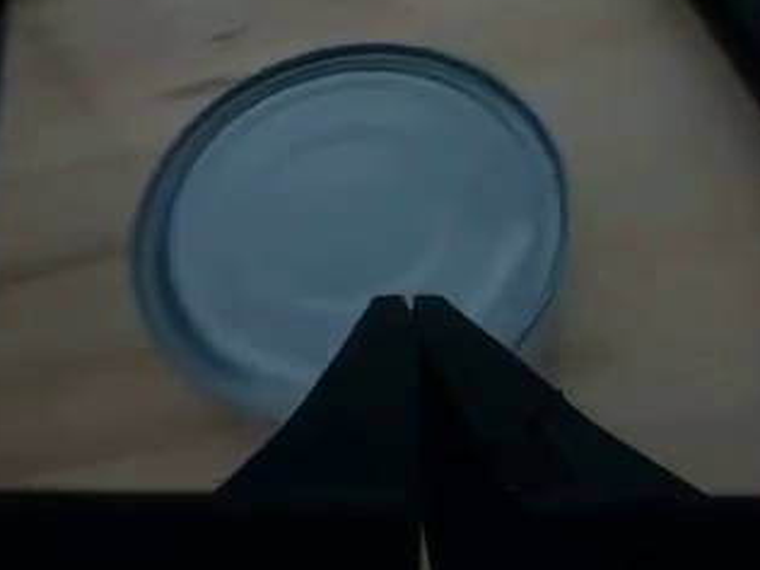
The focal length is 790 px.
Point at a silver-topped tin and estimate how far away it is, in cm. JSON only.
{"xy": [353, 220], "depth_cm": 14.4}
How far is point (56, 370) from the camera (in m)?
0.18
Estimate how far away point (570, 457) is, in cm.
6.1
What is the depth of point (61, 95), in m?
0.23
